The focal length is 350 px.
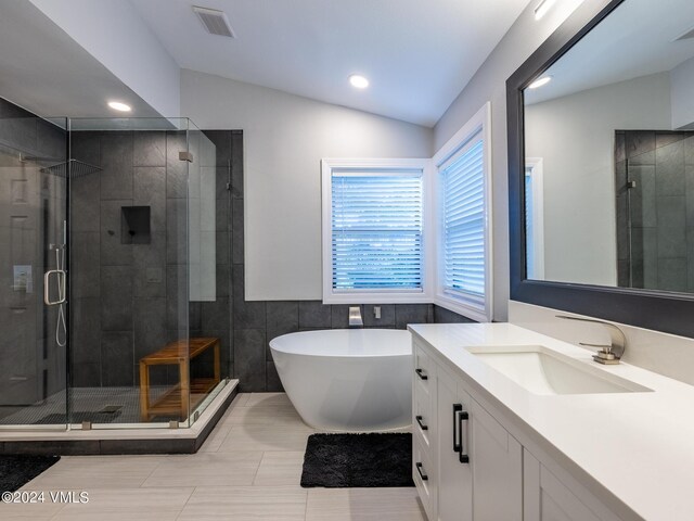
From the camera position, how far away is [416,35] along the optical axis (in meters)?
2.09

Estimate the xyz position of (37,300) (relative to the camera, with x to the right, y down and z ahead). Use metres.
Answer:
(-2.37, 0.30, 2.67)

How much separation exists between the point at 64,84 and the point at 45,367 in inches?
82.4

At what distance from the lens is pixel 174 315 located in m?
2.64

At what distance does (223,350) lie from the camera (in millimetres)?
3088

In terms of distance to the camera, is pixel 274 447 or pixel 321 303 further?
pixel 321 303

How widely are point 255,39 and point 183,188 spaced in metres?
1.19

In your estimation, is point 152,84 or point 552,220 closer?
point 552,220

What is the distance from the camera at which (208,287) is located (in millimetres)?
2881

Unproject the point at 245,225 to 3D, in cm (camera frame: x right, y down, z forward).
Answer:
(-93, -32, 321)

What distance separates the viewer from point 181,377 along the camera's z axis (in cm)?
245

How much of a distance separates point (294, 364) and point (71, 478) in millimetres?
1366

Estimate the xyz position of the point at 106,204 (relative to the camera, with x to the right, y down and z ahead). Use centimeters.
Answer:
(-192, -45, 279)

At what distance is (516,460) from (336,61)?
8.65 feet

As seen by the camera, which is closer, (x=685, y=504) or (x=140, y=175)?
(x=685, y=504)

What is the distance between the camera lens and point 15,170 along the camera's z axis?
259 cm

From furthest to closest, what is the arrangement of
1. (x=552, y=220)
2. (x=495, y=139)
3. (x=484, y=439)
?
(x=495, y=139) → (x=552, y=220) → (x=484, y=439)

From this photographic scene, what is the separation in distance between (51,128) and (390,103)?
105 inches

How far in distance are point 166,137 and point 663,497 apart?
10.3 ft

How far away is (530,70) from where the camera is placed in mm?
1671

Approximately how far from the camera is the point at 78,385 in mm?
2646

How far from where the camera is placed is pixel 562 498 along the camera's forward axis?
621mm

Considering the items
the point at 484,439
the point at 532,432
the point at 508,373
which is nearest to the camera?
the point at 532,432
